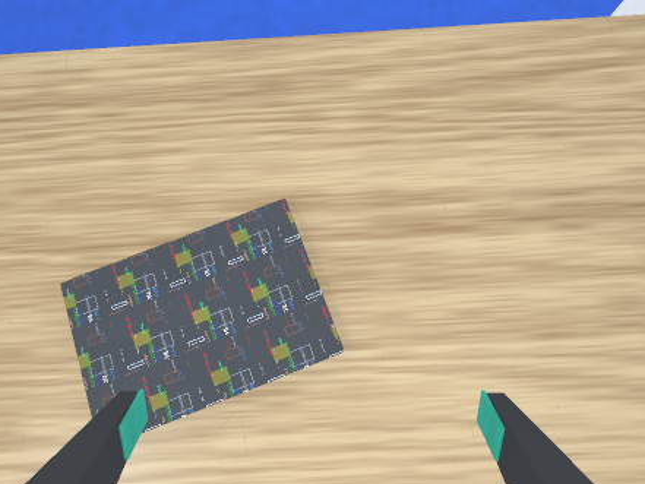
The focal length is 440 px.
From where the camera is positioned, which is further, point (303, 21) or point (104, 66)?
point (303, 21)

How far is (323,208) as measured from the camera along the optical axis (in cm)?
38.8

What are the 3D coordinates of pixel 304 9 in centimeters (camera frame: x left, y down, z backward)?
(6.1, -79.3, -147.5)

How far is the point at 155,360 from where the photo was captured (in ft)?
1.160

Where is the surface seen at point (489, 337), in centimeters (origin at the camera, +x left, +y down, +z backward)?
(-13.6, 7.8, -35.9)

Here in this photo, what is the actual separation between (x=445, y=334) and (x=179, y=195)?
0.262 meters

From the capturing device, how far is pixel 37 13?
150.6 centimetres

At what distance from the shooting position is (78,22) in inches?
58.74

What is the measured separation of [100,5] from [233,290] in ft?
5.237

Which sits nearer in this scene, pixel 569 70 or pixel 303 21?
pixel 569 70

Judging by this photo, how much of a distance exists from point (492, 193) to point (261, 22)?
1.340m

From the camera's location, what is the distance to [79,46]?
1470mm

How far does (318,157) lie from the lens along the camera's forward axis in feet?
1.309

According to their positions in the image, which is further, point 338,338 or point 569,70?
point 569,70

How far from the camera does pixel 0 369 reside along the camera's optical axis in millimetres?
365

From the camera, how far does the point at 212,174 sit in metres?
0.398

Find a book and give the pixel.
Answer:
(201, 316)

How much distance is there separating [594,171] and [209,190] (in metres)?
0.344
